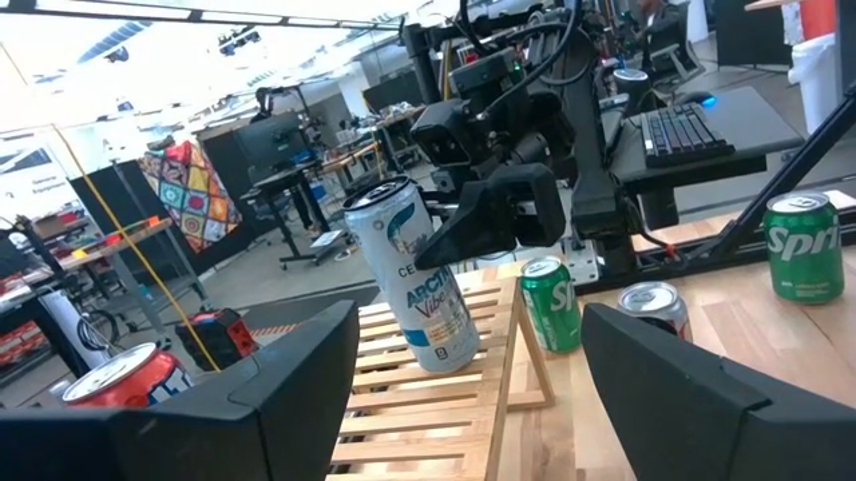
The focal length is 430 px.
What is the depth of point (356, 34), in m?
5.35
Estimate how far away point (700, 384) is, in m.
0.07
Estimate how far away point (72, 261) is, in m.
3.40
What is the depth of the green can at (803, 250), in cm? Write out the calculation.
Physical size ≈ 13.2 cm
Edge pixels: (799, 191), (807, 304)
Size in the image = √((807 - 799)² + (304 - 191)²) = 113 px
Depth = focal length × physical size / size in the image = 430 × 13.2 / 113 = 50.2 cm
